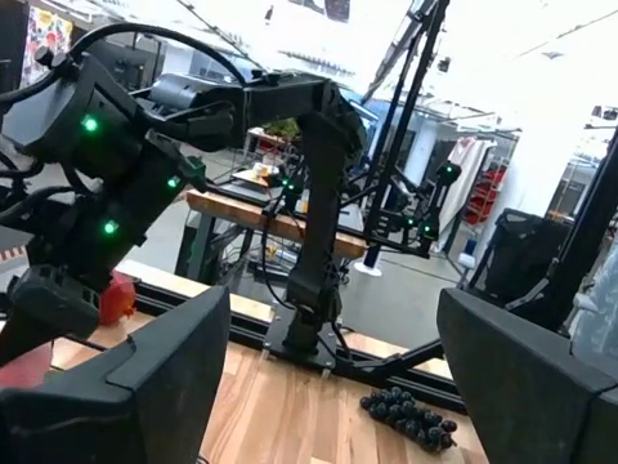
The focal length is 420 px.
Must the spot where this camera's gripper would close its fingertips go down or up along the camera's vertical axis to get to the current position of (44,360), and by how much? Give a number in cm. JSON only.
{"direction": "down", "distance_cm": 8.9}

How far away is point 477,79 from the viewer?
5.107m

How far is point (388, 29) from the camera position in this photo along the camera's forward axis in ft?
16.571

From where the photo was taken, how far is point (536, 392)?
70 millimetres

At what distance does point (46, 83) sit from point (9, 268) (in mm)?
2526

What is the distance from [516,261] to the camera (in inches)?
94.34

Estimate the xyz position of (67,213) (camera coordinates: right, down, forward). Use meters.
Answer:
(-0.190, -0.015, 0.324)

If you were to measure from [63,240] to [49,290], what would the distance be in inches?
1.62

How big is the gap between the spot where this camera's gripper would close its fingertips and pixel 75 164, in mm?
272

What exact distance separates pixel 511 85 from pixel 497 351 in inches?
226.33

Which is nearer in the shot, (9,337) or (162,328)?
(162,328)

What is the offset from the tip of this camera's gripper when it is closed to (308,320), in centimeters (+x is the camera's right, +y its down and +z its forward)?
(-1.0, 12.8, 59.1)

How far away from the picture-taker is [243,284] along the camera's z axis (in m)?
2.579

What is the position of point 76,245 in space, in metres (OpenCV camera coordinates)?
(-0.184, 0.011, 0.325)

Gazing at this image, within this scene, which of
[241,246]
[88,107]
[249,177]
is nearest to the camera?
[88,107]

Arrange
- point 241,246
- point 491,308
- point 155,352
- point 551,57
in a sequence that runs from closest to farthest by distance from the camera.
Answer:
point 155,352 < point 491,308 < point 241,246 < point 551,57

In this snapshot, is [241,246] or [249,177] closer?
[249,177]

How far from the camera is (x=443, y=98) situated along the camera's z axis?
5237 millimetres

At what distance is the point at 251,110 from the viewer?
1.233ft

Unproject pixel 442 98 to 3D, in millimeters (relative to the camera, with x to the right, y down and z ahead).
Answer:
(1666, -1670, 5238)

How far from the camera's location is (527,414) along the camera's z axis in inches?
2.84

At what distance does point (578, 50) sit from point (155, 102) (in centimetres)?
533.5

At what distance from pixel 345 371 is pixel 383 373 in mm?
63

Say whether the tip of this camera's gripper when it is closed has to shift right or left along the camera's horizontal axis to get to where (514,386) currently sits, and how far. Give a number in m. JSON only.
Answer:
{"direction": "right", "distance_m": 0.029}

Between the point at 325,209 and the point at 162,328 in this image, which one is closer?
the point at 162,328

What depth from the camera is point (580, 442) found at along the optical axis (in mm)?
61

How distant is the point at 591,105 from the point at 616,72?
341 millimetres
